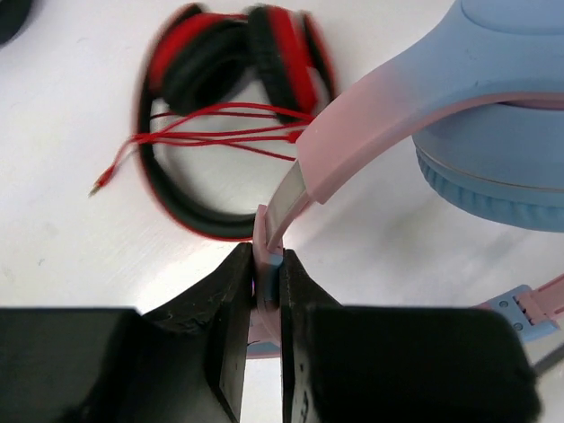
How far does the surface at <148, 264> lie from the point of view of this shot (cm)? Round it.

33

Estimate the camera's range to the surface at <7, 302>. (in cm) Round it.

35

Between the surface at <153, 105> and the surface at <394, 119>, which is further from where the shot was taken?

surface at <153, 105>

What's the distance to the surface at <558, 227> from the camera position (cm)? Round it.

9

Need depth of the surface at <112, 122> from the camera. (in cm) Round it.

33

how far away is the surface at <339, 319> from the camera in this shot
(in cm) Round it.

3

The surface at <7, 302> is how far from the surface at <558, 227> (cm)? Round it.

44

